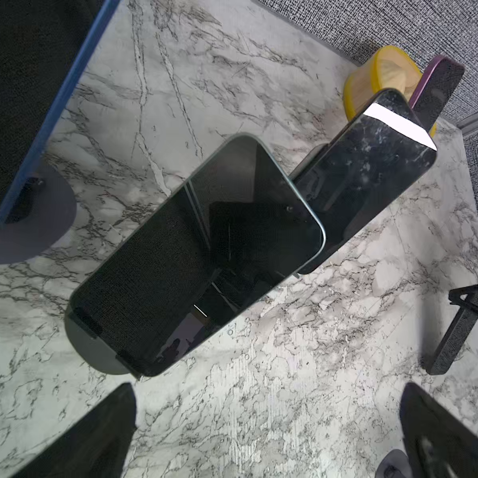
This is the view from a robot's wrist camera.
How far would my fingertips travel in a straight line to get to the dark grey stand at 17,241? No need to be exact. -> Close to 21 centimetres.
